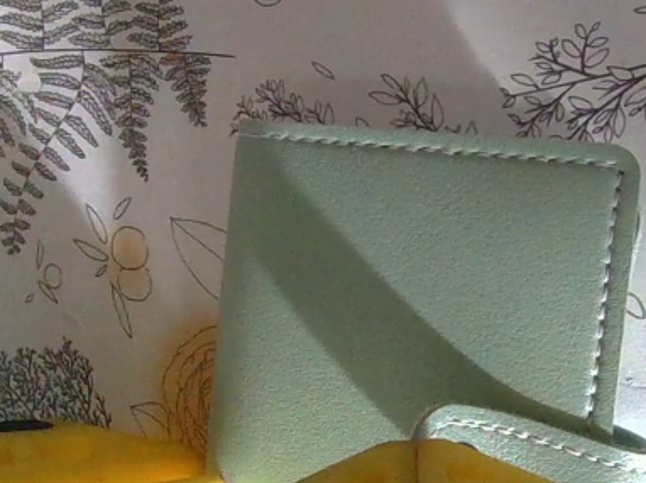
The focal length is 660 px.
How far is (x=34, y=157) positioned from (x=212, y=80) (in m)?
0.054

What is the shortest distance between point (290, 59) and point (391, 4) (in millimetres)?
24

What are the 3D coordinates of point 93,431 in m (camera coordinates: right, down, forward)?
(-0.049, 0.041, 0.151)

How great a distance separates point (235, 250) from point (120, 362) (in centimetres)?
5.2

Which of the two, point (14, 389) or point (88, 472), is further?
point (14, 389)

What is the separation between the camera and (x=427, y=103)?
0.124 meters

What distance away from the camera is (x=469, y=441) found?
104 mm

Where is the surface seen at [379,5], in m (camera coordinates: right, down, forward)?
(0.011, -0.046, 0.127)

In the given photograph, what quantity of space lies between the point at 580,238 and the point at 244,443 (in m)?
0.074

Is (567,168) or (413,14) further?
(413,14)

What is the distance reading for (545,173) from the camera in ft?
0.322

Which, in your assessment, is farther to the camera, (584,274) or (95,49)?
(95,49)

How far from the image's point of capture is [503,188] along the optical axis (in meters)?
0.101

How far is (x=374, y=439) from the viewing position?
11.5 centimetres

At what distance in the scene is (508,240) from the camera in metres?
0.101

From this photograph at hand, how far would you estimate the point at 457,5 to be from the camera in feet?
0.394

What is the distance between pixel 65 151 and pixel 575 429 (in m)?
0.129

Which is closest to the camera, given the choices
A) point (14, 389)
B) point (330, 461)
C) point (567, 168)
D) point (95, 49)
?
point (567, 168)

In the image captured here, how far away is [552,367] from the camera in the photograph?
0.100 meters

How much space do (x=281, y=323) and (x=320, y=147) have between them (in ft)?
0.108

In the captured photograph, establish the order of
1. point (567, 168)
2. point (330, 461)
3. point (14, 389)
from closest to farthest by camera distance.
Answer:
point (567, 168) < point (330, 461) < point (14, 389)

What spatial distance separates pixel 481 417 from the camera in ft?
0.341

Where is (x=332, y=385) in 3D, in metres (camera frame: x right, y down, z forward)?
(0.002, 0.026, 0.118)
